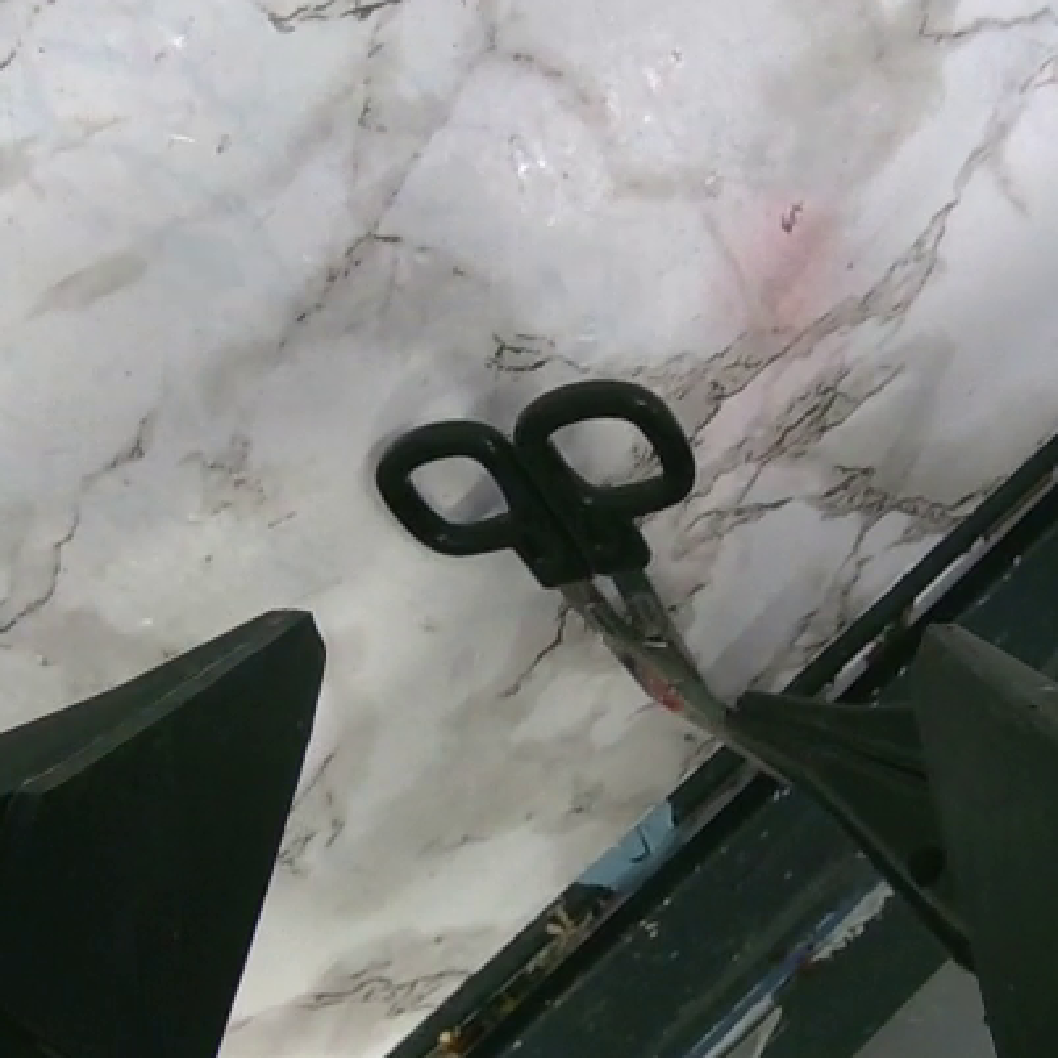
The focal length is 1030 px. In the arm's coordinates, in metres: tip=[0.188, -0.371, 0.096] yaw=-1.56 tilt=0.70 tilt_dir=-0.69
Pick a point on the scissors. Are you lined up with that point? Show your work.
Scissors: pixel (569, 525)
Going straight down, the gripper lands at: (437, 493)
Offset right in the image: about 0.023 m
Offset up in the image: about -0.005 m
Image right, in the arm's axes = (cos(yaw), sin(yaw)) = (cos(-1.56), sin(-1.56)) = (0.011, -1.000)
Image up, in the arm's axes = (-sin(yaw), cos(yaw)) = (1.000, 0.011)
Move = offset right * image right + offset up * image up = 0.023 * (0.011, -1.000) + (-0.005) * (1.000, 0.011) = (-0.005, -0.023) m
New position = tip + move = (0.188, -0.371) + (-0.005, -0.023) = (0.183, -0.394) m
Length of the move = sqrt((-0.005)^2 + (-0.023)^2) = 0.024 m
Lined up (within 0.02 m)? 0.024 >= 0.02, so no
